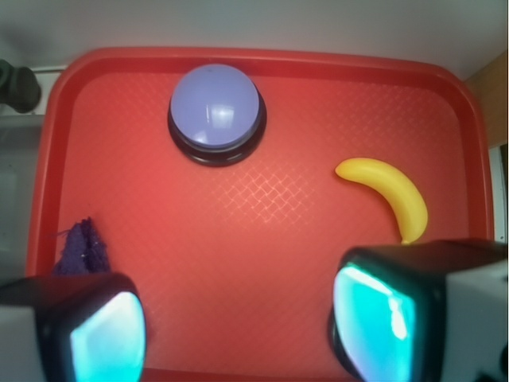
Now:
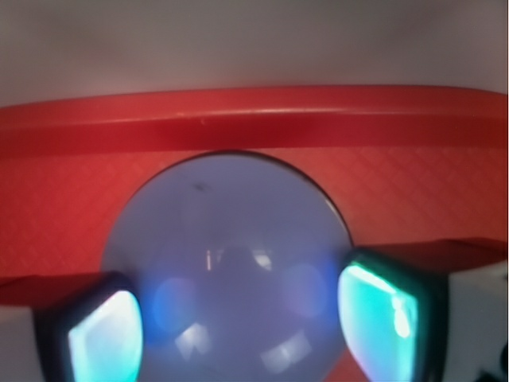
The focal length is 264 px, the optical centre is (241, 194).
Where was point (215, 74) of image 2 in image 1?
[216, 40]
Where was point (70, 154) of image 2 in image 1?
[149, 72]
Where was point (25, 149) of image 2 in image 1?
[128, 68]
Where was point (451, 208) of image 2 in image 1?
[314, 103]
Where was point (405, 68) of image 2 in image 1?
[290, 42]
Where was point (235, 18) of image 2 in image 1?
[224, 20]
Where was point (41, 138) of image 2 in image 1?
[138, 63]
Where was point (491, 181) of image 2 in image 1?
[336, 94]
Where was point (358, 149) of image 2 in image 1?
[275, 77]
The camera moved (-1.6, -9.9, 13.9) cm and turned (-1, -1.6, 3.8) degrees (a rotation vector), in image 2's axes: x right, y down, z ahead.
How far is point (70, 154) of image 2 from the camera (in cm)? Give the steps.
Same point in image 1: (149, 72)
Lens distortion: too large to triangulate
Estimated depth ≈ 11.0 cm
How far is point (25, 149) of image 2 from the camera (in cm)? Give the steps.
Same point in image 1: (128, 68)
Lens distortion: too large to triangulate
Estimated depth ≈ 10.7 cm
